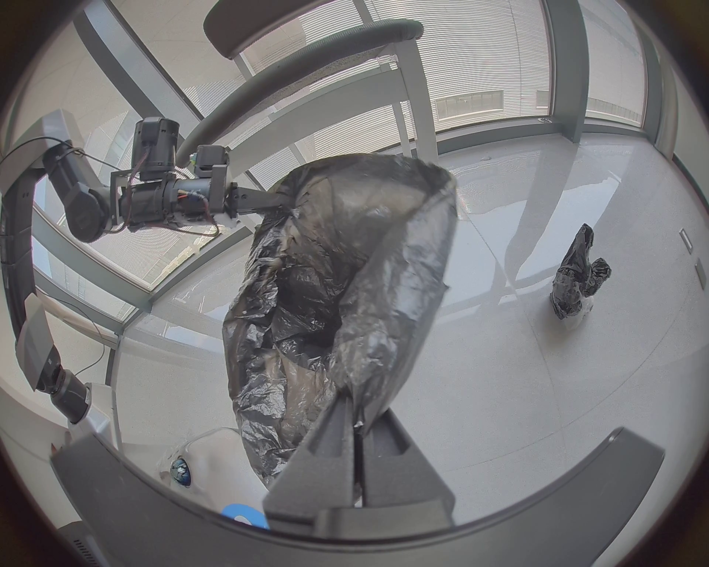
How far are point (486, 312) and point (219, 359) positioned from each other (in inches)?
31.96

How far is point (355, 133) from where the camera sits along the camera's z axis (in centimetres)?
61.4

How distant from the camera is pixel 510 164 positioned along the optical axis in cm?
48.0

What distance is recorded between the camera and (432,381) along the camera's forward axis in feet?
1.091

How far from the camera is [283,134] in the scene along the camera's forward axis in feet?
0.640

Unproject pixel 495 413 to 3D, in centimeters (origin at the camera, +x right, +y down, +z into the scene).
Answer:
(26.2, 24.0, 25.6)

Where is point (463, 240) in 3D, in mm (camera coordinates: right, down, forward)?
(284, -111, 441)

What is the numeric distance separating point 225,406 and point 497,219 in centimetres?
98.0

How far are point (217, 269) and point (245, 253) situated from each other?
198 millimetres

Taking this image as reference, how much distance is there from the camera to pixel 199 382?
55.2 cm

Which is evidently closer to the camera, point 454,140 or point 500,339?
point 500,339

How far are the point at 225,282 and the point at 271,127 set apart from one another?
0.751 metres

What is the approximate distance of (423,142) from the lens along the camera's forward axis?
0.677ft

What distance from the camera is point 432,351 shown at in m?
0.362

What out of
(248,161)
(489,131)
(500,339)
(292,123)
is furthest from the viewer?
(489,131)

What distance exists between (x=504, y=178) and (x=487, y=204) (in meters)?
0.155

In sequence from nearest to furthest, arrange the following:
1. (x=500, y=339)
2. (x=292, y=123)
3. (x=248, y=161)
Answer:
(x=292, y=123) → (x=248, y=161) → (x=500, y=339)

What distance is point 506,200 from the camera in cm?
43.4

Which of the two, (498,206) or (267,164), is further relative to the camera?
(267,164)

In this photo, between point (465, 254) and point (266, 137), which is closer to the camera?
point (266, 137)

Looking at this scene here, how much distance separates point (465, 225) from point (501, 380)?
1.266 feet

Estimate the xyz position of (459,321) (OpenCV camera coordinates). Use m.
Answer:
(0.223, 0.079, 0.366)

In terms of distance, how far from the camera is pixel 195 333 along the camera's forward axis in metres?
0.682
